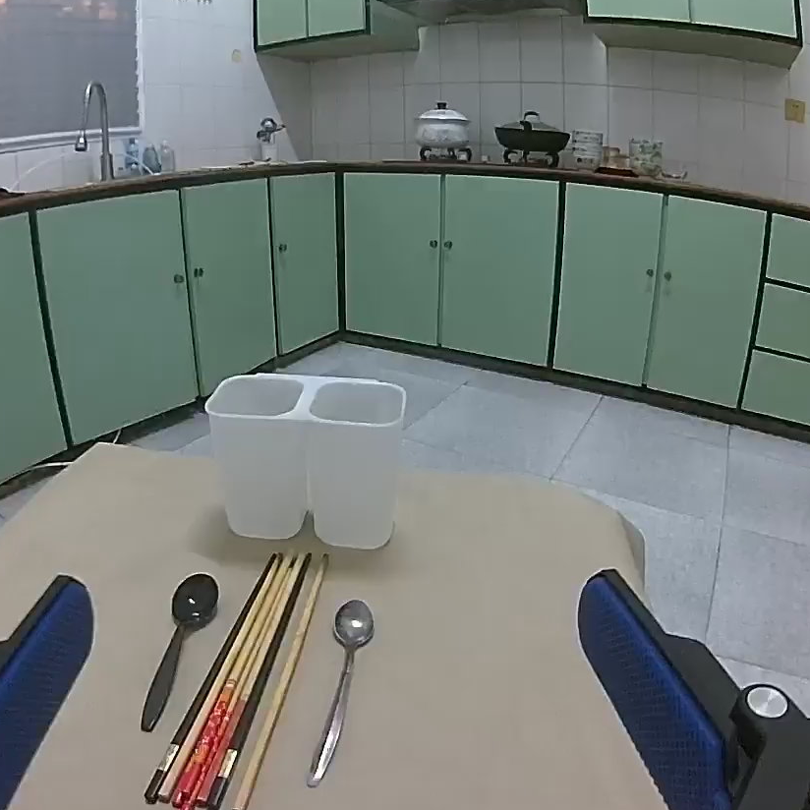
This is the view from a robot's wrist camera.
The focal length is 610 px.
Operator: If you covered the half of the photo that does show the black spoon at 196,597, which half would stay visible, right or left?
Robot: Right
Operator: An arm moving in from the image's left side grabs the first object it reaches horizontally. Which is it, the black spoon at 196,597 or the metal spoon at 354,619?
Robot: The black spoon
